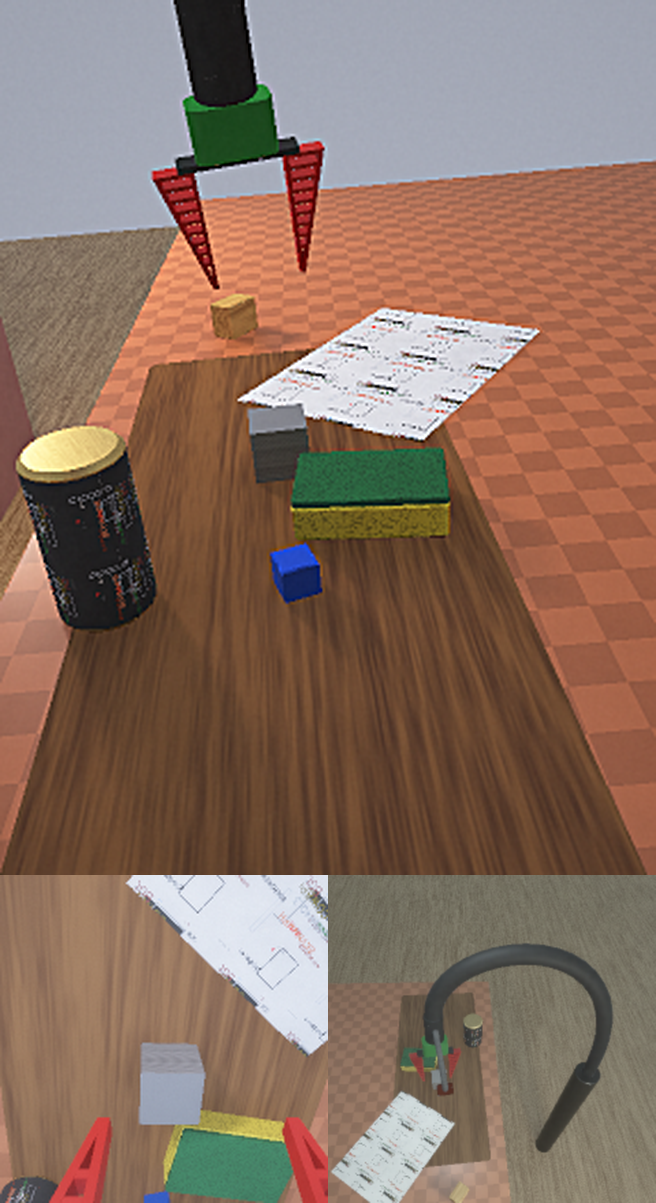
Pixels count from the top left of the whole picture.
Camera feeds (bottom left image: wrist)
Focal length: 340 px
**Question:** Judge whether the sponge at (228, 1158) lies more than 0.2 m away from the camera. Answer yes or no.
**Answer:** Yes

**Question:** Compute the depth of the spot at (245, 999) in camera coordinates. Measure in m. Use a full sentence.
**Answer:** The camera is separated from the spot at (245, 999) by 0.273 m.

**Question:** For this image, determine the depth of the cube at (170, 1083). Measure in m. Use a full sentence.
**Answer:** The photo places the cube at (170, 1083) at a depth of 0.250 m.

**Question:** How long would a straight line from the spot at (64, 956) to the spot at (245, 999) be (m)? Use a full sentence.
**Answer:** Taking depth into account, the spot at (64, 956) and the spot at (245, 999) are 0.145 m apart.

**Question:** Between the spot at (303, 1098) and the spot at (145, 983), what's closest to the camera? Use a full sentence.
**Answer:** Looking at the spot at (303, 1098) and the spot at (145, 983), the camera sits closer to the spot at (145, 983).

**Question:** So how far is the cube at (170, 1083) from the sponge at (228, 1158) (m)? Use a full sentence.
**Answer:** The cube at (170, 1083) and the sponge at (228, 1158) are 0.106 m apart.

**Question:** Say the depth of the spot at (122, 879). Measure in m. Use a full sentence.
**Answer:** The spot at (122, 879) lies at roughly 0.228 m from the camera.

